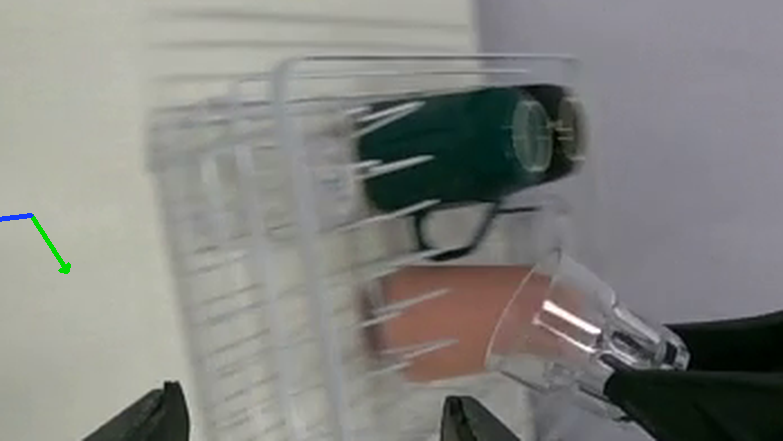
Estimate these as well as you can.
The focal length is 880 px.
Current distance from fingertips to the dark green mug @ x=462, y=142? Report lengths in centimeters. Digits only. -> 44.1
